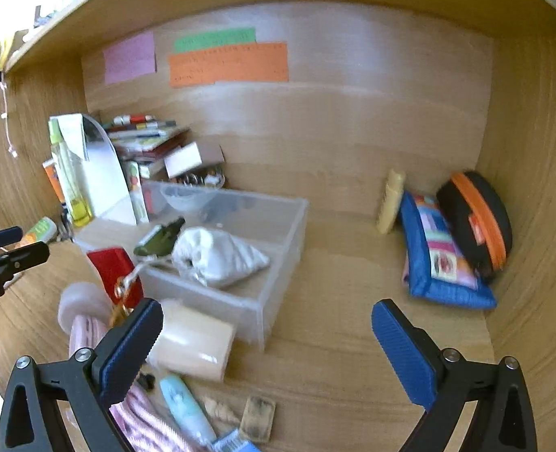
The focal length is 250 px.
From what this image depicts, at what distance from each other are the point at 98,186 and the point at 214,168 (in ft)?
0.72

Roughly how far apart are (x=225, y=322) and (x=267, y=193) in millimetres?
278

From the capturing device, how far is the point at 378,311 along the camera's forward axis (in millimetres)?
100

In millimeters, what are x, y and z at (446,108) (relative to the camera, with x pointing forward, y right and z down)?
(277, 249, -173)

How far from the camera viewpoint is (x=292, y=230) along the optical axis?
0.810 feet

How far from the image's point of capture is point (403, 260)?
0.32 metres

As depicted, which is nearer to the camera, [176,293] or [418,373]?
[418,373]

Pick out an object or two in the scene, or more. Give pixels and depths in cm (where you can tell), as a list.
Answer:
- cream roll [195, 342]: 16.6 cm
- pink striped cloth [157, 440]
- blue pouch [440, 254]: 23.7 cm
- back panel [351, 105]: 32.2 cm
- cream bottle [390, 201]: 33.3 cm
- orange zip [476, 221]: 21.5 cm

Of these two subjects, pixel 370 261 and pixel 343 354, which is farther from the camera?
pixel 370 261

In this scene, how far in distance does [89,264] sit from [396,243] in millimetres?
469

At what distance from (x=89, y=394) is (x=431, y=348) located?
0.345 feet

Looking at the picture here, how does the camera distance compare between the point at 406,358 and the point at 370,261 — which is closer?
the point at 406,358

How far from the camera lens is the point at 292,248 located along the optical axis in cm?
25.2

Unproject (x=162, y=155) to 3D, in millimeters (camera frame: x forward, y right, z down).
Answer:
(363, -184, -115)

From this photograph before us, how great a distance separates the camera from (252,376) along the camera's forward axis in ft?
0.64

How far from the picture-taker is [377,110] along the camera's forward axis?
0.32m

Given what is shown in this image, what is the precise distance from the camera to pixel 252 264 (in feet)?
0.94

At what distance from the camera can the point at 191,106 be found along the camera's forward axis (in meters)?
0.38
